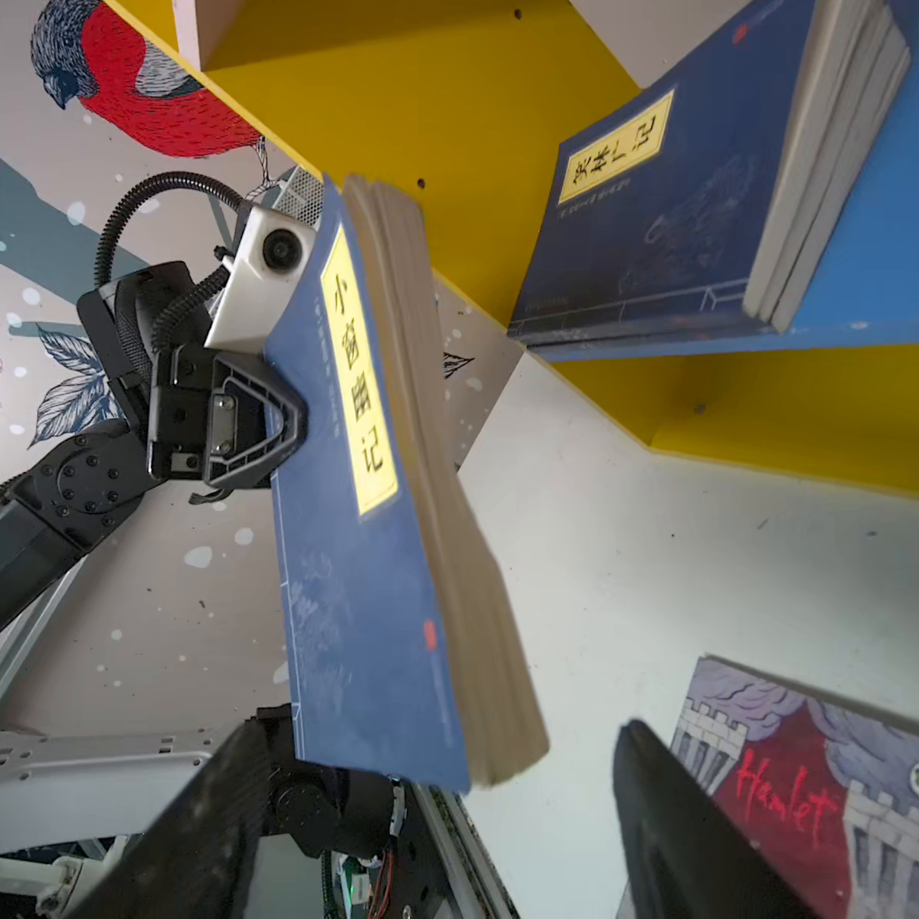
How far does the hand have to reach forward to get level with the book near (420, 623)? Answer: 4.7 cm
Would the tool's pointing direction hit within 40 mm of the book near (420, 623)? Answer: yes
